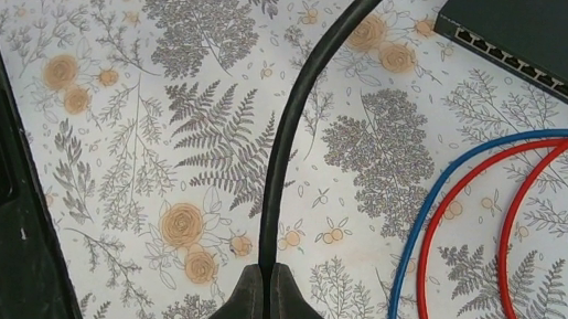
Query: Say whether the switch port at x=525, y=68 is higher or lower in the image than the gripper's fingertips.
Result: higher
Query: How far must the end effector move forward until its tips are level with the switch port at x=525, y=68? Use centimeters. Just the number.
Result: 23.2
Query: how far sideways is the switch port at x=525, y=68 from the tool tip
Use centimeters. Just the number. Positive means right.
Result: 20.3
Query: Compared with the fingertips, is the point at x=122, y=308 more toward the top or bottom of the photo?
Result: bottom
